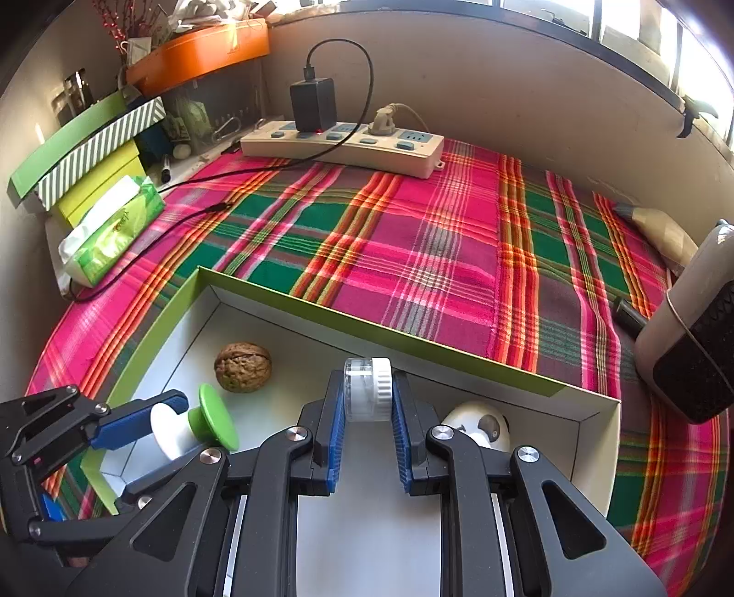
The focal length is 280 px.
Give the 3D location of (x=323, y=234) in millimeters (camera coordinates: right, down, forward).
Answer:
(-32, -56, 209)

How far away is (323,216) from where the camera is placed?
0.22m

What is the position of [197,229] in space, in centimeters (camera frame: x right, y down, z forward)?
(-15.8, -7.4, 22.7)

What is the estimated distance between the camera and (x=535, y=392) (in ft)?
0.36

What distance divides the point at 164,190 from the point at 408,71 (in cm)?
38.5

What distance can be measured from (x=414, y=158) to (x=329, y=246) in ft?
0.43

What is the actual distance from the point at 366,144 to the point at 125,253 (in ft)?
0.93

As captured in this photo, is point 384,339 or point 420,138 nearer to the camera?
point 384,339

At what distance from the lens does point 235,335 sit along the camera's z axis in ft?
0.52

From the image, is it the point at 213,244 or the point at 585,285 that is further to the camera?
the point at 213,244

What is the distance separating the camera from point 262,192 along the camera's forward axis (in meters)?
0.26

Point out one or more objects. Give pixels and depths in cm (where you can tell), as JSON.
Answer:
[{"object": "pink-and-green plaid cloth", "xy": [413, 239], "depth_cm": 20.1}, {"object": "orange shelf", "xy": [197, 50]}, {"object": "plain beige wall", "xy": [504, 82]}]

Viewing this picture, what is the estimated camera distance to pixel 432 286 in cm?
17.7

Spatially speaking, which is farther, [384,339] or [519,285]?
[519,285]

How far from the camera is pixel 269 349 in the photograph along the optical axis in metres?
0.15

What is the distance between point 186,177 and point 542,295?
43.6cm

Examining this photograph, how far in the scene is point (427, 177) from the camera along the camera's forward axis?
10.20 inches

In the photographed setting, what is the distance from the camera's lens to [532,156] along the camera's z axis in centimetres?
30.7
